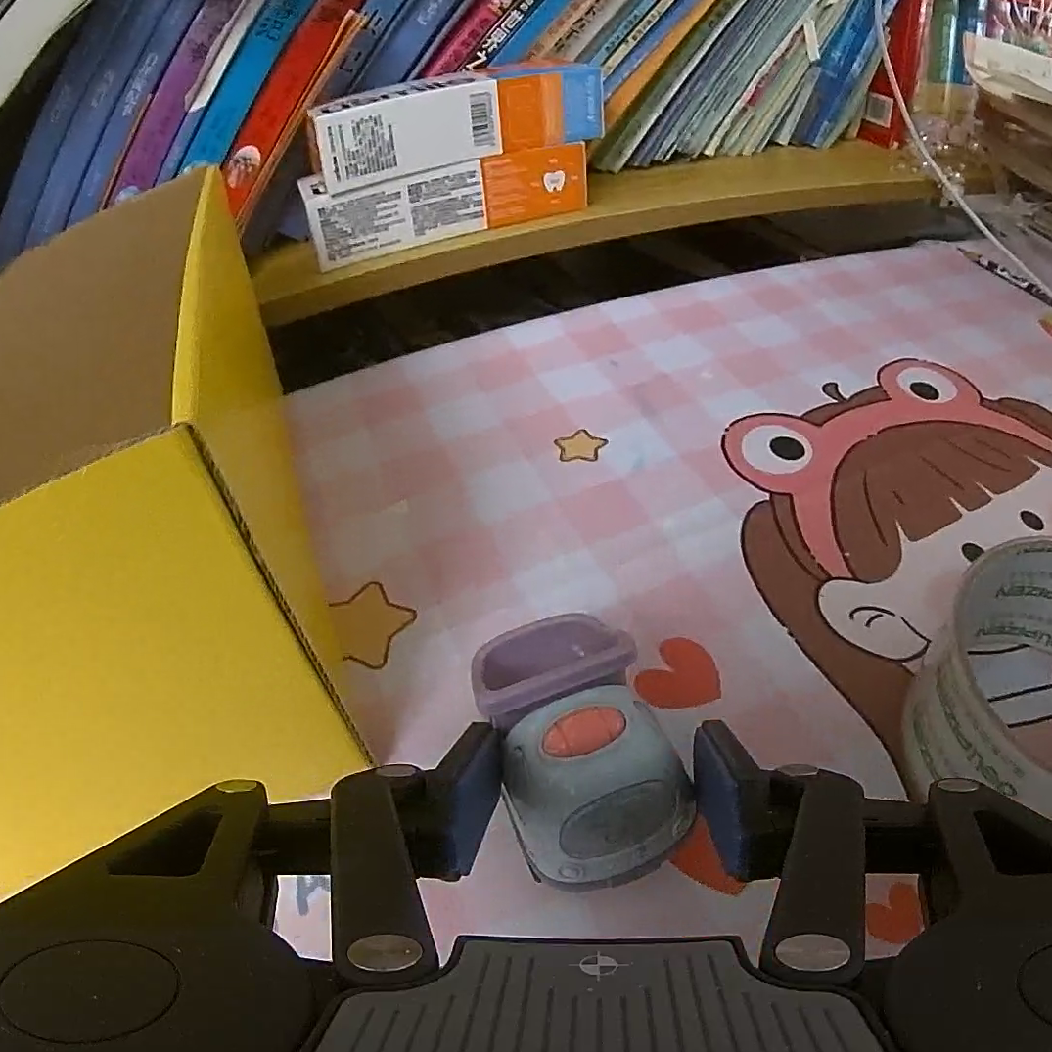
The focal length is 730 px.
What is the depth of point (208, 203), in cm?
19.5
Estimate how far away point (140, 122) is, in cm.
26.4
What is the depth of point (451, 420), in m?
0.296
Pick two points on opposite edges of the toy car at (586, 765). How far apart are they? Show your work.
Physical span ≈ 5.8 cm
Edge pixels: (534, 622), (629, 880)
Apparent span = √((629 - 534)² + (880 - 622)²) = 275 px
